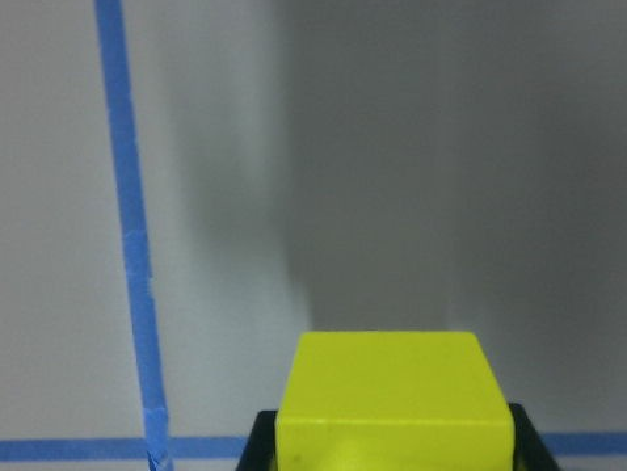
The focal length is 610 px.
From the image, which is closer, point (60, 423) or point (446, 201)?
point (446, 201)

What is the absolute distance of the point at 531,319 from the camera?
8.52 inches

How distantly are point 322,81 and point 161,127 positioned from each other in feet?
0.191

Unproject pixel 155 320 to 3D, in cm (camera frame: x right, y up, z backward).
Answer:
(-5.8, -3.1, -22.8)

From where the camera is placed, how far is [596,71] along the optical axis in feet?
0.650

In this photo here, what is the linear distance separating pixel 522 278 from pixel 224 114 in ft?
0.392

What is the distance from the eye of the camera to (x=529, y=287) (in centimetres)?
21.4

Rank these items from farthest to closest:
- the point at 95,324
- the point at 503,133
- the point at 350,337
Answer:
the point at 95,324
the point at 503,133
the point at 350,337

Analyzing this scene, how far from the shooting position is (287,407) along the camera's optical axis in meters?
0.137

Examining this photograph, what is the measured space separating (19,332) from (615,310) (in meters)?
0.219

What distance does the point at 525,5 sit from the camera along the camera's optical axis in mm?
197

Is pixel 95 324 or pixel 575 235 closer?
pixel 575 235

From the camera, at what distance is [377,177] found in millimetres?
211

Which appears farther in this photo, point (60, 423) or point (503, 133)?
point (60, 423)

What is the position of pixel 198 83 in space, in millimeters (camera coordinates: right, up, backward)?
(-39, 52, -210)

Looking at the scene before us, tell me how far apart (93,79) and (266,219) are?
77 millimetres

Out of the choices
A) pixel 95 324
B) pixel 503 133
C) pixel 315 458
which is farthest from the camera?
pixel 95 324

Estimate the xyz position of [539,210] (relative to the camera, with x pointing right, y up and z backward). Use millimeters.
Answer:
(79, 9, -208)

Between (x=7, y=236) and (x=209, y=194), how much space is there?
0.076 meters

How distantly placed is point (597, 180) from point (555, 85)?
0.117ft

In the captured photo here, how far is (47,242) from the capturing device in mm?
225

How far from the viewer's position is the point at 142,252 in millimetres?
223

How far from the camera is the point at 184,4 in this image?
0.206 metres
